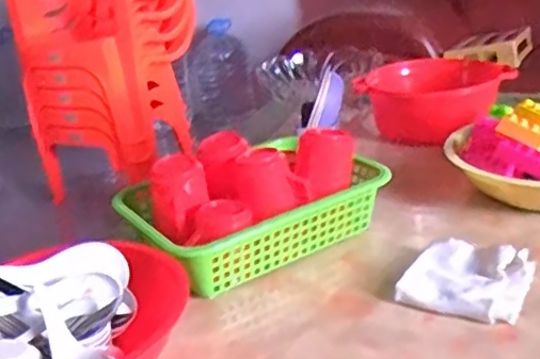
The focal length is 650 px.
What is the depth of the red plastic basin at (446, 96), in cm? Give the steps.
Opposite edges: (355, 79), (515, 78)
Actual size: about 27.2 cm
Size in pixels = sqrt((515 - 355)^2 + (79 - 78)^2) = 160 px
Depth = focal length * actual size / size in pixels = 650 * 27.2 / 160 = 110.5 cm
